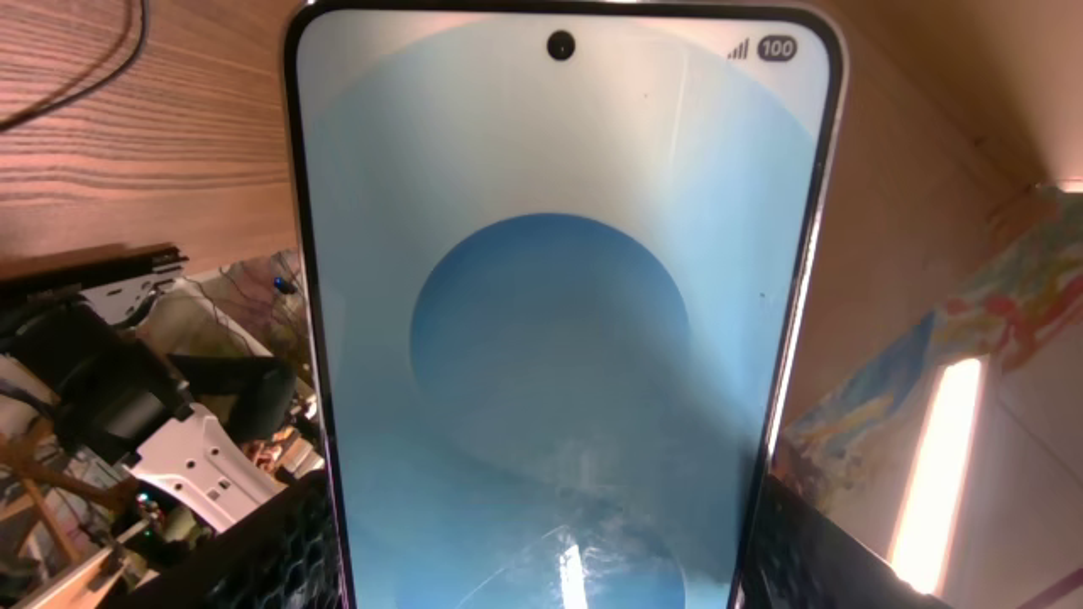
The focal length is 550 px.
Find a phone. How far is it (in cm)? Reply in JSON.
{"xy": [562, 153], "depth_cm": 7.1}
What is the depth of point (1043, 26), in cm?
53.4
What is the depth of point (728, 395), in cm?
8.1
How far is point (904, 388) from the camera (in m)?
2.074
